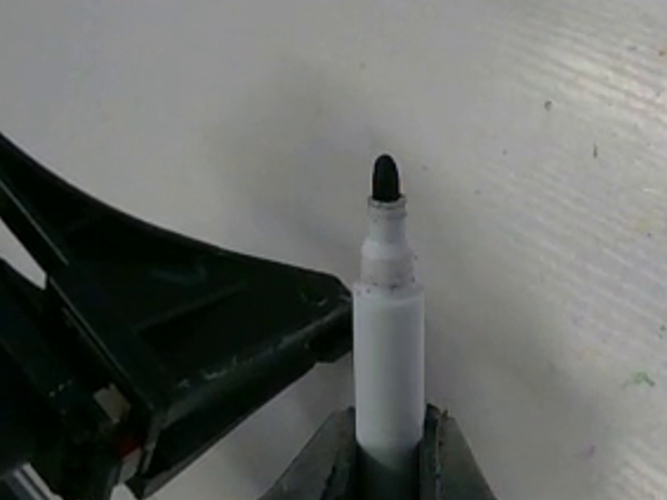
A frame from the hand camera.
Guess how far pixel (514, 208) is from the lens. 33.2 cm
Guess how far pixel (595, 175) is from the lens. 31.3 cm
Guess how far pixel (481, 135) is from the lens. 34.4 cm
